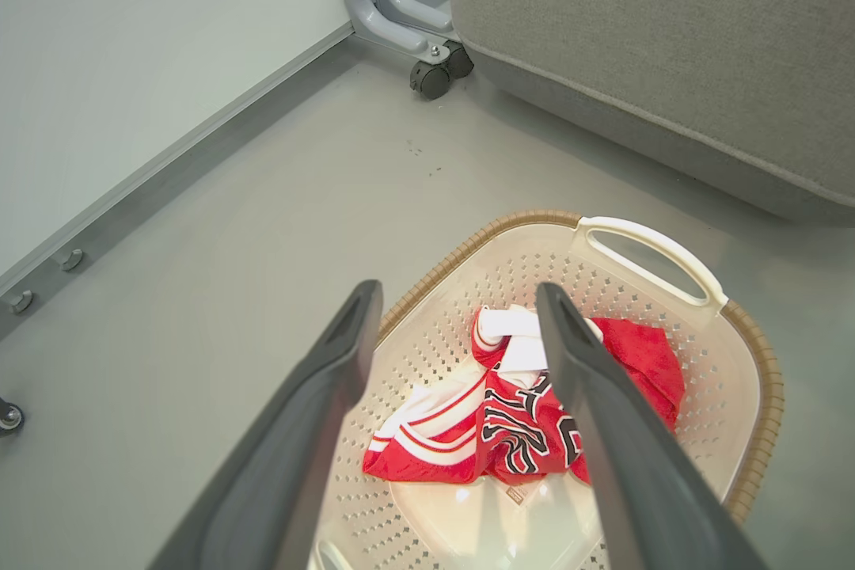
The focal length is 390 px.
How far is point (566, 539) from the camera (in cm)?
32.7
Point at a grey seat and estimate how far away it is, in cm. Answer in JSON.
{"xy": [784, 96], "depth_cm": 30.1}
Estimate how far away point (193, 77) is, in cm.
51.7
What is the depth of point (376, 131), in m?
0.61
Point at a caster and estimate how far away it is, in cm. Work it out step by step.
Position in the image: (428, 76)
Opposite edges: (410, 77), (449, 85)
Apparent size = √((449 - 410)² + (85 - 77)²) = 40 px
True size ≈ 6.4 cm
Depth = focal length × true size / apparent size = 390 × 6.4 / 40 = 62.4 cm
